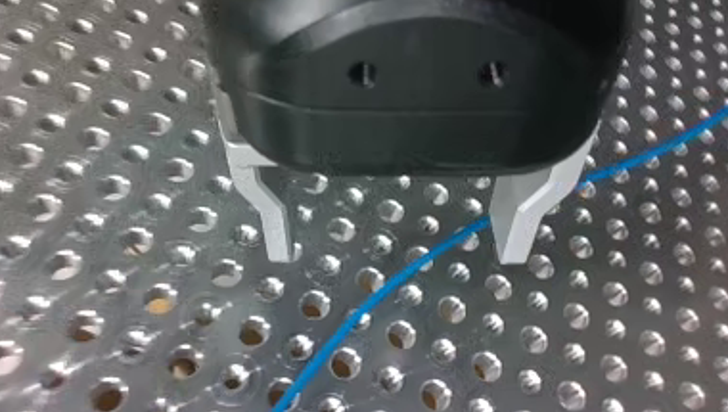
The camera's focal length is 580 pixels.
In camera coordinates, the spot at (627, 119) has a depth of 25.9 centimetres.
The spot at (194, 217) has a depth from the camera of 18.1 centimetres.
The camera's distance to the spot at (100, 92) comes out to 19.7 centimetres.
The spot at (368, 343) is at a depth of 17.4 centimetres.
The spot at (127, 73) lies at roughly 20.4 centimetres from the camera.
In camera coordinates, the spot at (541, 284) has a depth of 20.1 centimetres.
